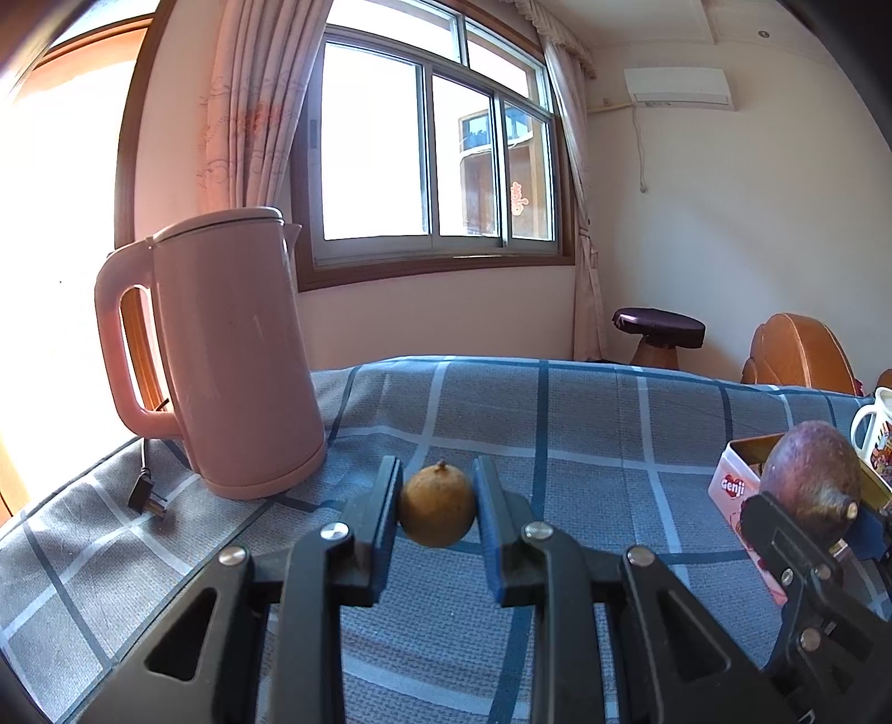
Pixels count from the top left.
To list the small brown round fruit seen at (436, 505) ahead of the pink kettle when naming things across the image from one edge to the other, which edge, right or left, do you begin at? -> right
If both were identical tools, which would look larger to this wrist camera, the pink kettle or the small brown round fruit seen at (436, 505)? -> the small brown round fruit
With y pointing up, when moving the mouse from the small brown round fruit seen at (436, 505) to the pink kettle, is the vertical offset negative or positive? -> positive
Is the pixel column number of the pink kettle lower than that of the image's centre column? -> yes
